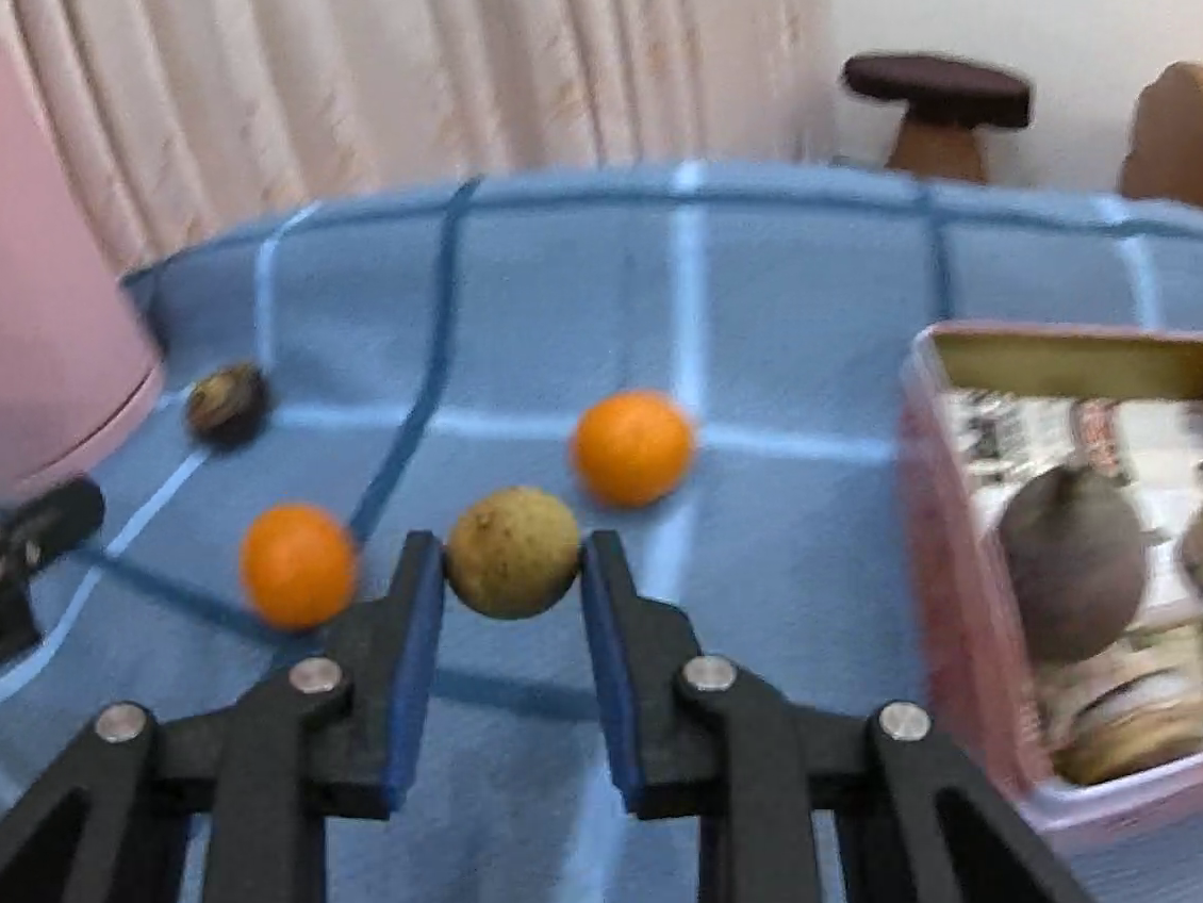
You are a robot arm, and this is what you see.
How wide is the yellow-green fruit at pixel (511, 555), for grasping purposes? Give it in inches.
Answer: ~1.0 inches
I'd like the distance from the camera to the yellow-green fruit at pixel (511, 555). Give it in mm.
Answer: ~114 millimetres
